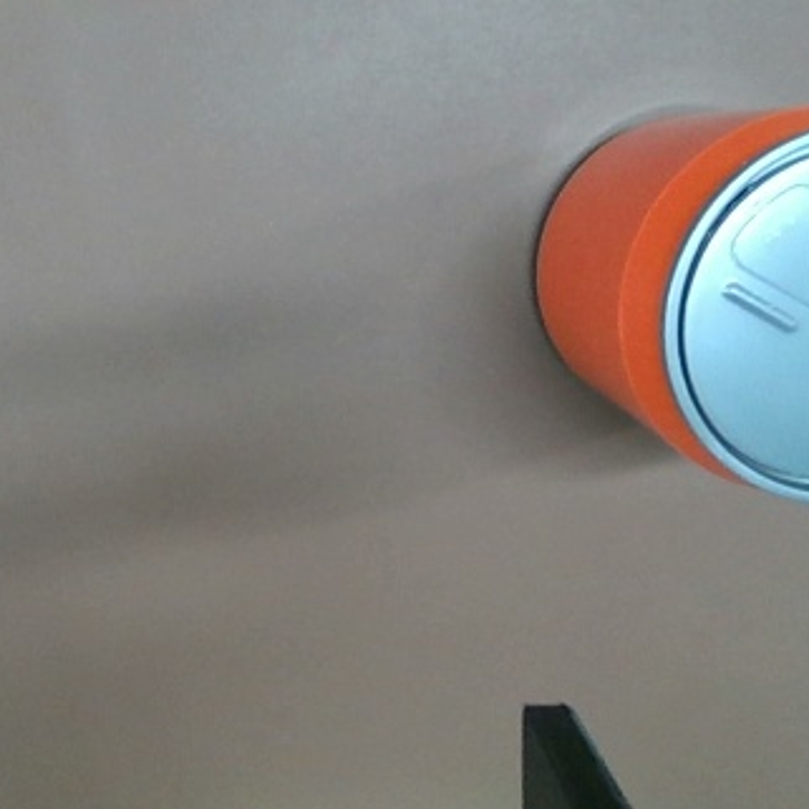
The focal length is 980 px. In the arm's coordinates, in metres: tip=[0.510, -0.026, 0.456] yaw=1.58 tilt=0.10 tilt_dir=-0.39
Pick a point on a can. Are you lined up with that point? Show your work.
Can: at (807, 288)
Spot straight below the gripper: (303, 312)
Gap right in the picture ≈ 0.215 m
Gap up in the picture ≈ 0.039 m
Picture right, in the arm's axes = (cos(yaw), sin(yaw)) = (cos(1.58), sin(1.58)) = (-0.009, 1.000)
Picture up, in the arm's axes = (-sin(yaw), cos(yaw)) = (-1.000, -0.009)
Move = gap right × picture right + gap up × picture up = 0.215 × (-0.009, 1.000) + 0.039 × (-1.000, -0.009) = (-0.041, 0.215) m
New position = tip + move = (0.510, -0.026) + (-0.041, 0.215) = (0.469, 0.189) m
Length of the move = √((-0.041)² + 0.215²) = 0.219 m
Lined up (within 0.02 m)? 0.219 ≥ 0.02, so no
